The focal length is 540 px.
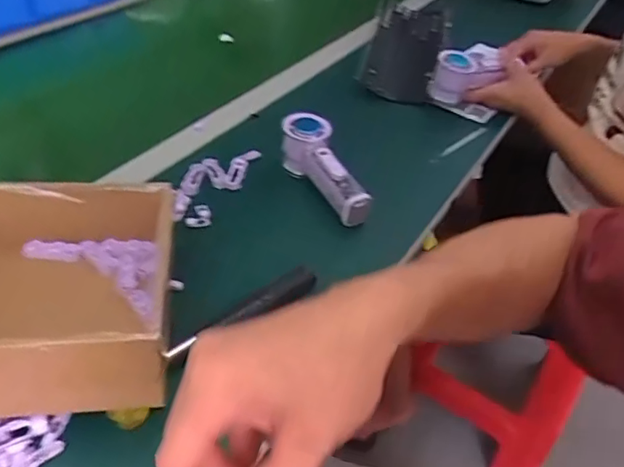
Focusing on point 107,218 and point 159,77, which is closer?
point 107,218

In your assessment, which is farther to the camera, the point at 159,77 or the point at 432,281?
the point at 159,77

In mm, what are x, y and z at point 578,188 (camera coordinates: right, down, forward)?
(409, -69, 835)

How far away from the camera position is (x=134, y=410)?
0.39 meters

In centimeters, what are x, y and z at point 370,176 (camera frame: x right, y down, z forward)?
(9.4, -9.3, 87.8)

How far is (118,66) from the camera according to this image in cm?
117.4

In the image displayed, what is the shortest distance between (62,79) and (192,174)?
2.275 feet

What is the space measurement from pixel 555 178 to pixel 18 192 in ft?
2.39

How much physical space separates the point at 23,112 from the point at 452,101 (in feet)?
2.98

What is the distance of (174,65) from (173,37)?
0.275 feet

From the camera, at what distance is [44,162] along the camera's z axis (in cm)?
128.3

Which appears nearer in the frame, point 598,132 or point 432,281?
point 432,281

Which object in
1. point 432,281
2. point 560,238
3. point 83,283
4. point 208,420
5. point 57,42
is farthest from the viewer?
point 57,42

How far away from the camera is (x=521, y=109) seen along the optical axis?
31.24 inches

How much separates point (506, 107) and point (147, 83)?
842 millimetres

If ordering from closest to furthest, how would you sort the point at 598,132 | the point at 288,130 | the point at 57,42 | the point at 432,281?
the point at 432,281 → the point at 288,130 → the point at 598,132 → the point at 57,42

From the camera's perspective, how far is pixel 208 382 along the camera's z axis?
23.7 centimetres

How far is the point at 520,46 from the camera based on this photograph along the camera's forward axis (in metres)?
0.82

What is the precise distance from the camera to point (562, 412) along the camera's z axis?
1.04 metres

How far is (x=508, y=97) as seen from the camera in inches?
30.69

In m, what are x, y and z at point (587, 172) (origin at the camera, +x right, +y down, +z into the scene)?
(0.421, -0.094, 0.831)

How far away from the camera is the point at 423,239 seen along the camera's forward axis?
0.60 meters

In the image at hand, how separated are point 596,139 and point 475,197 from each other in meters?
0.19
